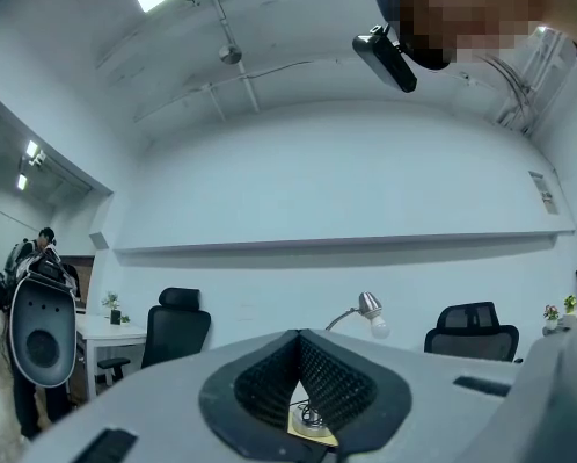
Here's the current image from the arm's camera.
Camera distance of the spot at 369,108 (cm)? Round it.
It's roughly 152cm from the lens.

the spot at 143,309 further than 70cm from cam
yes

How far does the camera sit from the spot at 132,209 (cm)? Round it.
About 163cm from the camera.

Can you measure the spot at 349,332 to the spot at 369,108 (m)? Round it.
Roughly 2.05m.

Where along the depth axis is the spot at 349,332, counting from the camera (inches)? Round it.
Looks like 38in.

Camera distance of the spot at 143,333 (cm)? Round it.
The camera is 102cm from the spot at 143,333.

